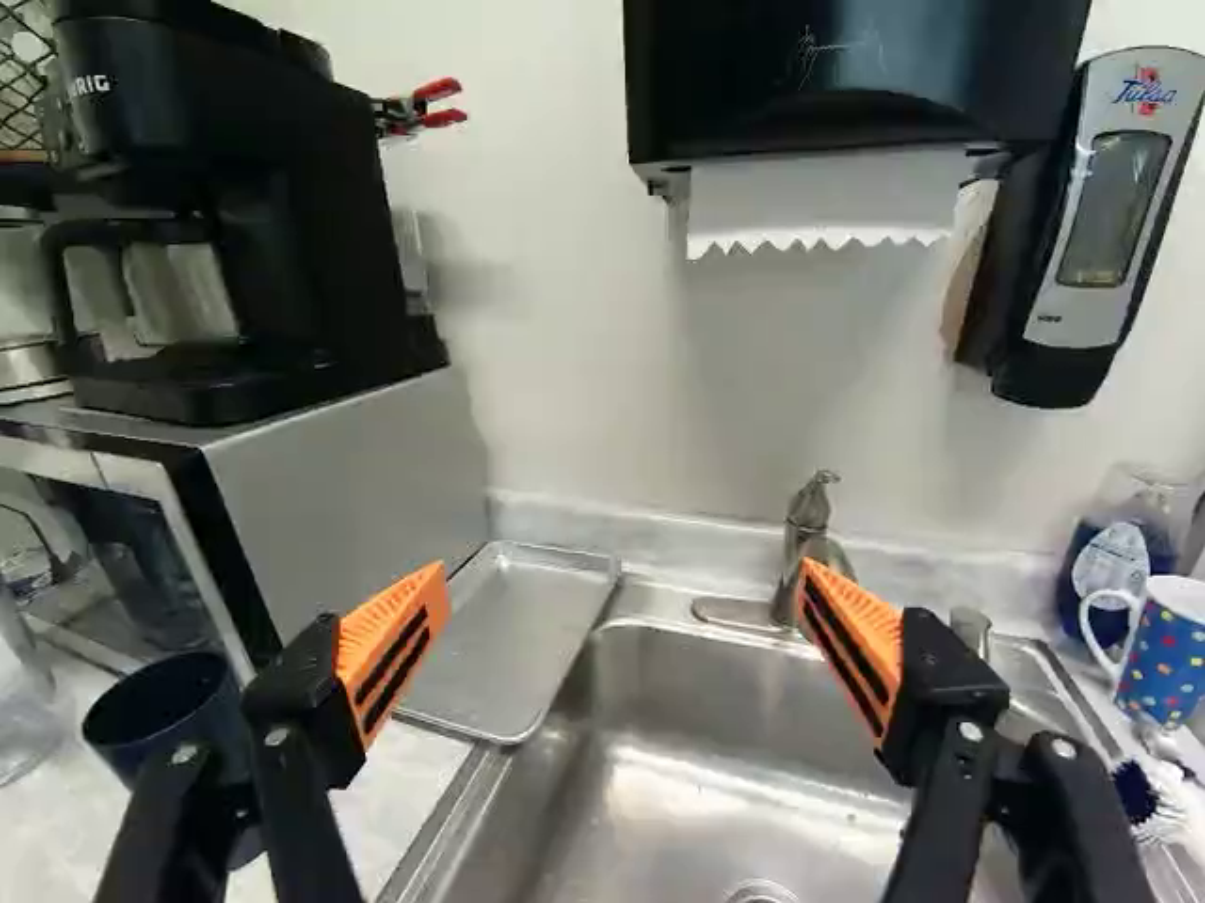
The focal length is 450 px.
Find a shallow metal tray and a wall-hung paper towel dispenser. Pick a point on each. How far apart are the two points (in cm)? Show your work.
Shallow metal tray: pixel (530, 602), depth ≈ 65.3 cm
Wall-hung paper towel dispenser: pixel (729, 76), depth ≈ 30.7 cm
Difference in the image plane ≈ 51.1 cm
Depth difference = 65.3 − 30.7 = 34.6 cm
Distance = √(difference in the image plane² + depth difference²) = √(51.1² + 34.6²) = 61.7 cm
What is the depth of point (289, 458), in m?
0.405
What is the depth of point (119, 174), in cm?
34.9
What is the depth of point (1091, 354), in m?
0.409
